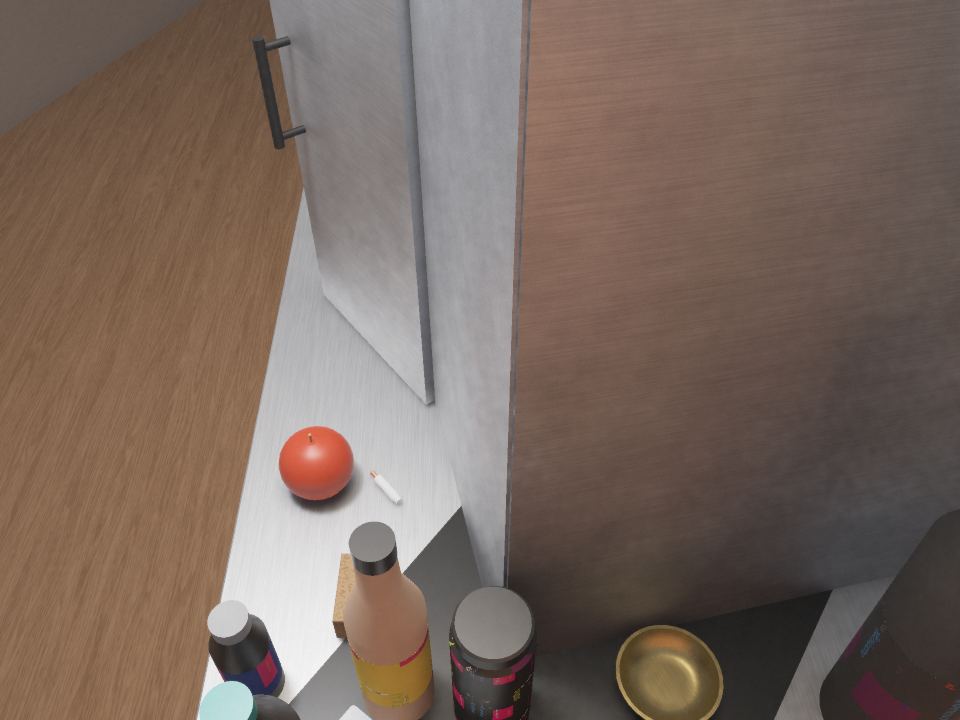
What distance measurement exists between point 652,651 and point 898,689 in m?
0.198

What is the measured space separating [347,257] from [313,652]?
418 mm

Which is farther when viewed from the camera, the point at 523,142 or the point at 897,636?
the point at 897,636

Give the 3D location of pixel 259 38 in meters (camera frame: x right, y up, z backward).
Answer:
(-0.205, 0.299, -0.764)

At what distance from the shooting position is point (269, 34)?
3650mm

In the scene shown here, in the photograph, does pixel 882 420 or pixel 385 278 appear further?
pixel 385 278

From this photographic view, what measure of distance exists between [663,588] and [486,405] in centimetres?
24.6

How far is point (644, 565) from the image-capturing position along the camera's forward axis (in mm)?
638

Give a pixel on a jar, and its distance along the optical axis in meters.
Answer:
[492,655], 0.556 meters

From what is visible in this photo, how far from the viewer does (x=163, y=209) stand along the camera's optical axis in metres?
2.717

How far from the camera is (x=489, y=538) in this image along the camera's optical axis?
65.1 centimetres

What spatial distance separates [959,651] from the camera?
1.688 feet

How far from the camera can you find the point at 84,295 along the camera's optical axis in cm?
241.4

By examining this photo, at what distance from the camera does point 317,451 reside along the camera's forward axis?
78.8 cm

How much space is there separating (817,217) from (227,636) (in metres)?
0.490

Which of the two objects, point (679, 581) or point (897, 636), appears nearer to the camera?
point (897, 636)

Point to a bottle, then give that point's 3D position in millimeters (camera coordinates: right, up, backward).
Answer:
(244, 649), at (-178, -219, -622)

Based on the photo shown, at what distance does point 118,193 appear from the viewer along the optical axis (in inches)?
109.56

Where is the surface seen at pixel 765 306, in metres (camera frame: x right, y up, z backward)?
(0.159, 0.030, -0.456)
